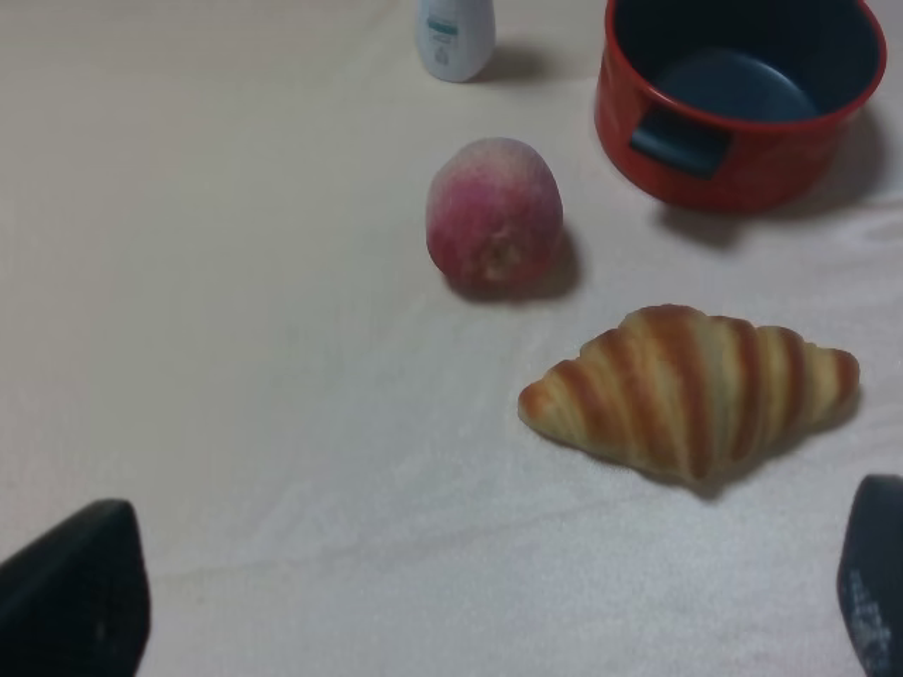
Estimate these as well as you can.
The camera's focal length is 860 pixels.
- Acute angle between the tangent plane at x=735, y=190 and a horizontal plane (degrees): 85 deg
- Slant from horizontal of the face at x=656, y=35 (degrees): 72 deg
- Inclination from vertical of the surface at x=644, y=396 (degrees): 57 deg
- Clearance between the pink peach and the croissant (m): 0.048m
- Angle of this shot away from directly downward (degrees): 32 deg
